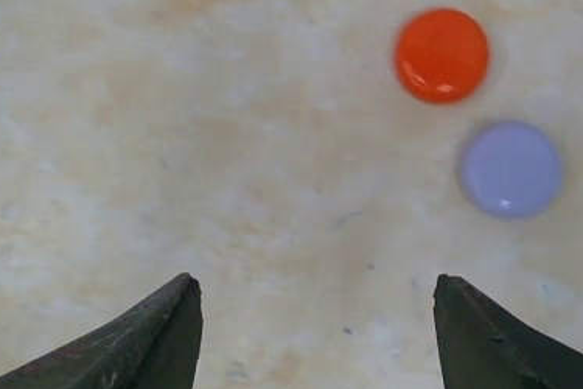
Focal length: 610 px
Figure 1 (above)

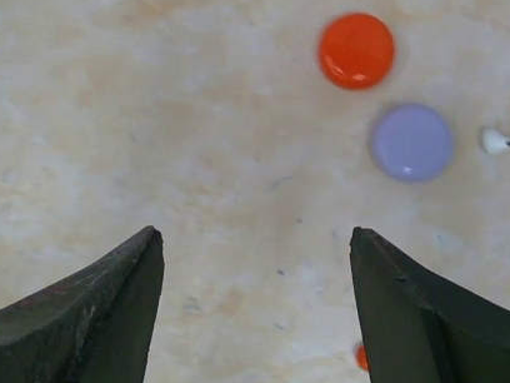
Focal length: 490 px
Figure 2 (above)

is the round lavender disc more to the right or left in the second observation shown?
right
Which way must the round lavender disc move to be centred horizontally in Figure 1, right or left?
left
